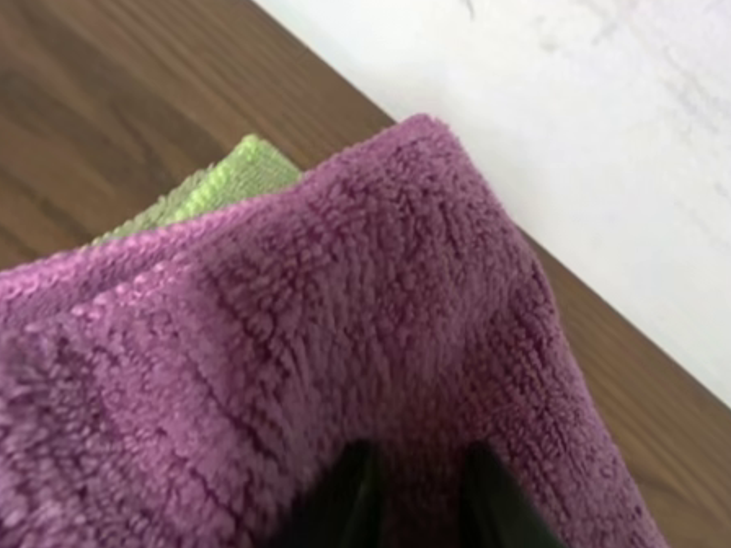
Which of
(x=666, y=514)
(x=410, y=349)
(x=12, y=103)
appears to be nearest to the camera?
(x=410, y=349)

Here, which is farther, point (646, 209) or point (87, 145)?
point (646, 209)

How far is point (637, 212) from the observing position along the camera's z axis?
0.245 m

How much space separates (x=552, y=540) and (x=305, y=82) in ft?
0.749

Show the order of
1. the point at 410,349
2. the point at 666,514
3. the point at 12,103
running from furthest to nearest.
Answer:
the point at 666,514 > the point at 12,103 > the point at 410,349

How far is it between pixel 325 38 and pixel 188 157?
10.8cm

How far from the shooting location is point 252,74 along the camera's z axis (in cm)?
23.8

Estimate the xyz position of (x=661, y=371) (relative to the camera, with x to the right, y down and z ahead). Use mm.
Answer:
(152, 50, 257)

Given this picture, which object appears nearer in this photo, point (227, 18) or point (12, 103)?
point (12, 103)

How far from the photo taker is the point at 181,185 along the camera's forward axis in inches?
8.23

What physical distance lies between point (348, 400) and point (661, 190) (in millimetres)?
209

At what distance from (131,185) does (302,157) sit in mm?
68

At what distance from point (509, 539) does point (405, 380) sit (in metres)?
0.037

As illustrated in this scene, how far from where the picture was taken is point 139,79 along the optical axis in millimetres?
216

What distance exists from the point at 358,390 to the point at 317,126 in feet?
0.562

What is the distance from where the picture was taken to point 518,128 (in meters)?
0.251

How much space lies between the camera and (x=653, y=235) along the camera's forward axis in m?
0.247

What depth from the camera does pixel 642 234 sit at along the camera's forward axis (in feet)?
0.818

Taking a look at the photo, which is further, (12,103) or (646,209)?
(646,209)

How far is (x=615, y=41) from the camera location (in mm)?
210

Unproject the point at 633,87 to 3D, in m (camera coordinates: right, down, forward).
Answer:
(0.114, -0.080, 0.216)

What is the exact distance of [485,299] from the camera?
10.1 cm

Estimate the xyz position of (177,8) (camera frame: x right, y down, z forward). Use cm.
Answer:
(-8.1, -11.5, 23.8)
